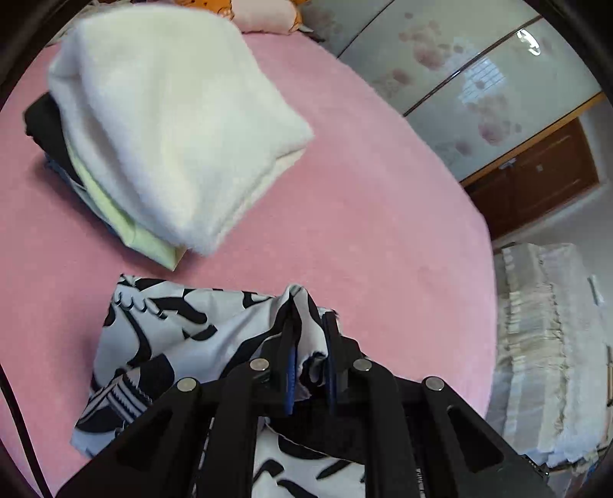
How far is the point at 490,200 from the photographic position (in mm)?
1983

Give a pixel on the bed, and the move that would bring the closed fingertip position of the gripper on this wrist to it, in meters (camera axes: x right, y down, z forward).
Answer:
(440, 306), offset (0.323, 0.077, 0.359)

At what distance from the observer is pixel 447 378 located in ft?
1.363

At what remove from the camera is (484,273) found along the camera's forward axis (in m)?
0.803

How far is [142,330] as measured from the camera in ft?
0.600

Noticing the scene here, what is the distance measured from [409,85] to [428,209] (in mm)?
1358

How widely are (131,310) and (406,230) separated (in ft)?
1.758

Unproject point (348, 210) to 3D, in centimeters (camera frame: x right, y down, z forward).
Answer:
(7.8, -8.9, 41.7)

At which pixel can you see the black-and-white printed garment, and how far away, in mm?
(161, 337), 189 mm

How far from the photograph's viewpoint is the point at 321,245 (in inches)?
13.71

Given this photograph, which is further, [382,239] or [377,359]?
[382,239]

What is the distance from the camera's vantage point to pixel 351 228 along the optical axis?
0.401 m

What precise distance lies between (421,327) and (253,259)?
352 millimetres

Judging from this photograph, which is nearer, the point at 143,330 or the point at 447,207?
the point at 143,330

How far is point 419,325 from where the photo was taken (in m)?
0.416

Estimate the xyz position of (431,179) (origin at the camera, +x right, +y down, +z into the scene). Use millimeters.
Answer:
(498, -316, 802)

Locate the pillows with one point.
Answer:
(264,13)

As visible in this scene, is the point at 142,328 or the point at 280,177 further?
the point at 280,177

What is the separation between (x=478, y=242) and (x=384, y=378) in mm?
1157

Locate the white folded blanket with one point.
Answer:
[168, 118]

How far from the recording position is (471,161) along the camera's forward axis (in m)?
1.429
